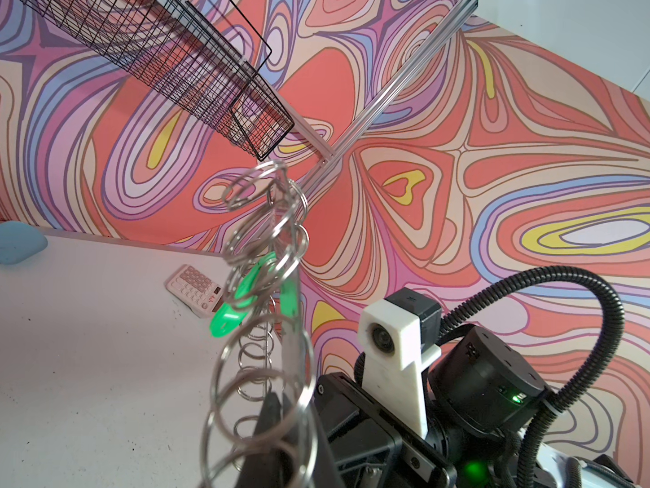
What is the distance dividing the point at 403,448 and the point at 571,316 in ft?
2.12

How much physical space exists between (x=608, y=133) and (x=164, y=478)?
998mm

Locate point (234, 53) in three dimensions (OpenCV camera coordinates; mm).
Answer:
(-169, -327, 532)

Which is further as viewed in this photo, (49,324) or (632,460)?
(632,460)

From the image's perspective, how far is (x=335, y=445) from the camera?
0.19 meters

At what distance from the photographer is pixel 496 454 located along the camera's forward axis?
266 mm

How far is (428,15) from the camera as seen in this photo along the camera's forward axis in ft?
2.66

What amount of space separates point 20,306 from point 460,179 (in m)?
0.91

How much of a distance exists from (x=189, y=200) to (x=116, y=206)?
6.59 inches

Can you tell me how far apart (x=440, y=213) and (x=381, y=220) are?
0.480 feet

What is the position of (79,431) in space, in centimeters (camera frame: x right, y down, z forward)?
(-32.9, 23.4, 36.4)

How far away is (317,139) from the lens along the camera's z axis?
0.82 meters

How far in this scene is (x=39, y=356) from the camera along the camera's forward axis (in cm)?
37.8

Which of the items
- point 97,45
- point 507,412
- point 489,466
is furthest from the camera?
point 97,45

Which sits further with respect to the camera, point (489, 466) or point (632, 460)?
point (632, 460)

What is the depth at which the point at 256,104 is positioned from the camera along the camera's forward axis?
64.1 centimetres

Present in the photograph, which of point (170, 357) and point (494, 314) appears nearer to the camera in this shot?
point (170, 357)

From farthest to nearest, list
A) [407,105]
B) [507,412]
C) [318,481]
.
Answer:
[407,105]
[507,412]
[318,481]

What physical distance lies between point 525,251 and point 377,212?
1.117 feet

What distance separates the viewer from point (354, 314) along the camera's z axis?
86.4 centimetres

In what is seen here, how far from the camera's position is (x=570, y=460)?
13.66 inches

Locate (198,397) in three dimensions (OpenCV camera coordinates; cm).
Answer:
(-23.9, 26.9, 54.0)

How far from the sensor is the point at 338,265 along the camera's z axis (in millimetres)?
903
